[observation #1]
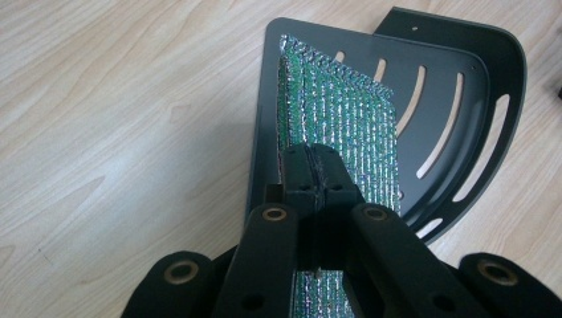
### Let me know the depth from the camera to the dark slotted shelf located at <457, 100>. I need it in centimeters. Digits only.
27.4

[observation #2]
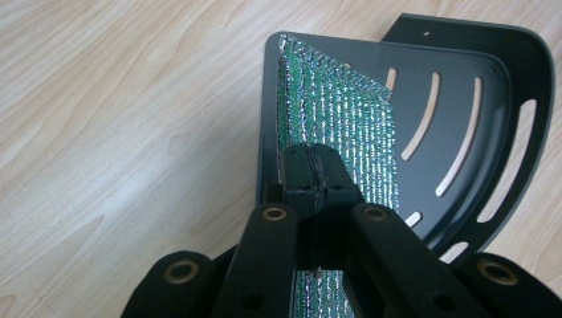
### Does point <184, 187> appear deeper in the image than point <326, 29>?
no

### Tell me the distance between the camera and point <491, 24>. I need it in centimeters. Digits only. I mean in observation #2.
22.0

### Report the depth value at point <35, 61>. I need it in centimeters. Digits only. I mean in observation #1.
22.1

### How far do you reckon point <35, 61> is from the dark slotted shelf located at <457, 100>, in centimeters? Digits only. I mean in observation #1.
36.4

